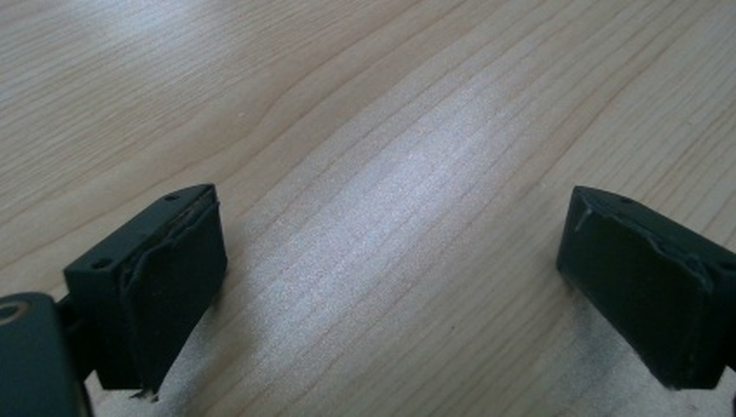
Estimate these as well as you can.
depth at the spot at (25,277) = 9.8 centimetres.
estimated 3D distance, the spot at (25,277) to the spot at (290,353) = 7.3 centimetres.
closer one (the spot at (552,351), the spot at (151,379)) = The spot at (151,379).
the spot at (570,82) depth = 12.8 centimetres.
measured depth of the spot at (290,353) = 9.2 centimetres.
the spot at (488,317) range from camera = 9.7 centimetres.
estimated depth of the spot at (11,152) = 11.2 centimetres.
